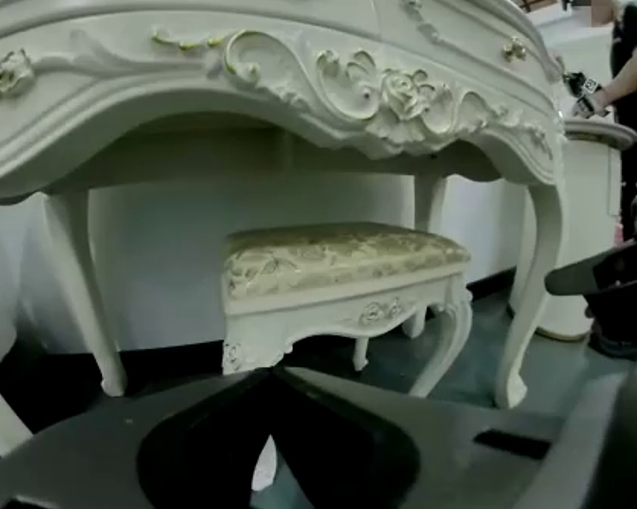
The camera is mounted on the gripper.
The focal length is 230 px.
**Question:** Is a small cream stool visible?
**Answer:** yes

